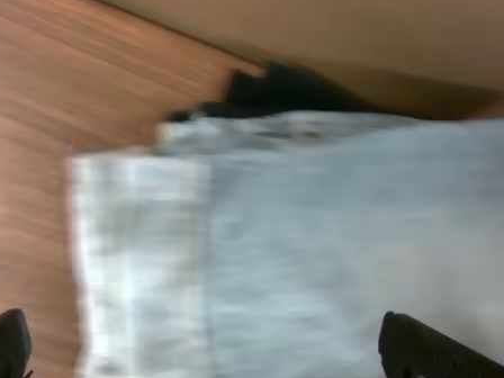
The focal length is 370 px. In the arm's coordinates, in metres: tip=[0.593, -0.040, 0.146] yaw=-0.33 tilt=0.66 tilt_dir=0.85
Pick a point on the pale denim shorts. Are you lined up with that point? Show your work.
Pale denim shorts: pixel (340, 242)
Going straight down, the gripper lands at: (148, 288)
Gap right in the image ≈ 0.099 m
Gap up in the image ≈ 0.028 m
Image right, in the arm's axes = (cos(yaw), sin(yaw)) = (cos(-0.33), sin(-0.33)) = (0.946, -0.324)
Image up, in the arm's axes = (-sin(yaw), cos(yaw)) = (0.324, 0.946)
Move = gap right × image right + gap up × image up = 0.099 × (0.946, -0.324) + 0.028 × (0.324, 0.946) = (0.103, -0.006) m
Target = tip + move = (0.593, -0.040) + (0.103, -0.006) = (0.696, -0.046) m
Length of the move = √(0.103² + (-0.006)²) = 0.103 m
Lined up (within 0.02 m)? 0.103 ≥ 0.02, so no
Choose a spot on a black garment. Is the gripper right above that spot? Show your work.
Black garment: pixel (278, 90)
Going straight down, the gripper lands at: (148, 288)
Gap right in the image ≈ 0.080 m
Gap up in the image ≈ 0.133 m
Image right, in the arm's axes = (cos(yaw), sin(yaw)) = (cos(-0.33), sin(-0.33)) = (0.946, -0.324)
Image up, in the arm's axes = (-sin(yaw), cos(yaw)) = (0.324, 0.946)
Move = gap right × image right + gap up × image up = 0.080 × (0.946, -0.324) + 0.133 × (0.324, 0.946) = (0.119, 0.100) m
Target = tip + move = (0.593, -0.040) + (0.119, 0.100) = (0.712, 0.060) m
Length of the move = √(0.119² + 0.100²) = 0.155 m
Lined up (within 0.02 m)? 0.155 ≥ 0.02, so no
